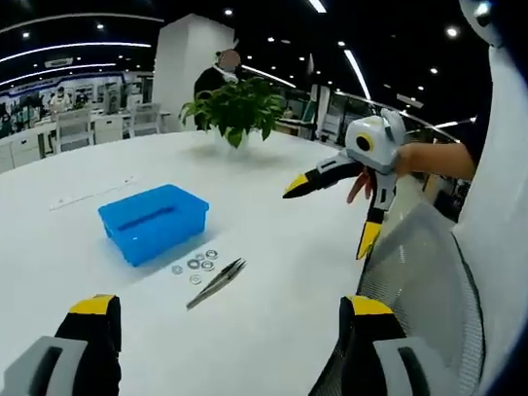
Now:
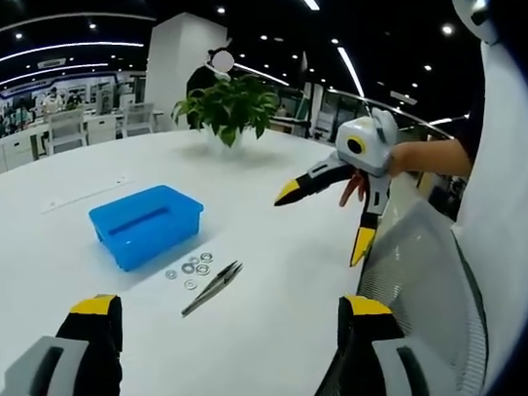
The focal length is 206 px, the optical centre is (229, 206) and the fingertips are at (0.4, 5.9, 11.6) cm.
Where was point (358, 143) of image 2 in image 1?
[366, 140]
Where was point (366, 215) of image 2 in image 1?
[372, 210]
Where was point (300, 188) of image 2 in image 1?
[309, 182]
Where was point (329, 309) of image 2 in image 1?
[332, 308]
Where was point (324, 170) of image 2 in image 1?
[332, 166]
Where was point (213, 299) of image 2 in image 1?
[217, 294]
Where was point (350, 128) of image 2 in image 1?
[359, 126]
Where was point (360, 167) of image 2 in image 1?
[368, 165]
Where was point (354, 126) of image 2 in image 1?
[363, 123]
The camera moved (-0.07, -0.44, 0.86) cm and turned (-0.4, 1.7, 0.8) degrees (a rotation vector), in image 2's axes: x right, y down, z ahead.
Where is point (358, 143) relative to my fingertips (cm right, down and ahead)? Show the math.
In image 1: (366, 140)
Lens distortion: too large to triangulate
Depth by eye ≈ 21.1 cm
Right of the camera ≈ 16.1 cm
Down from the camera ≈ -7.9 cm
Offset = (right, down, depth) − fingertips = (16.1, -7.9, 21.1) − (0.4, 5.9, 11.6) = (15.7, -13.8, 9.5) cm
Between the fingers? no
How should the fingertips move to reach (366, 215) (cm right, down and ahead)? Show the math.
In image 1: (372, 210)
Lens distortion: too large to triangulate
Depth by eye ≈ 23.4 cm
Right of the camera ≈ 18.6 cm
Down from the camera ≈ 1.2 cm
Offset = (right, down, depth) − fingertips = (18.6, 1.2, 23.4) − (0.4, 5.9, 11.6) = (18.2, -4.7, 11.8) cm
Between the fingers? no
